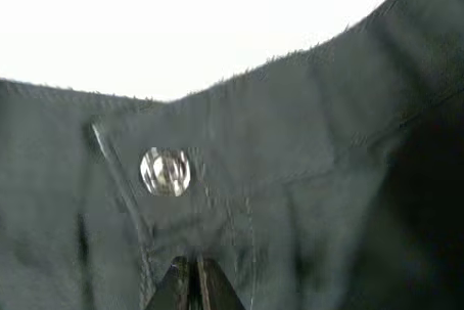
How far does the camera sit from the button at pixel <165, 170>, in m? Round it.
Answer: Roughly 0.12 m from the viewpoint.
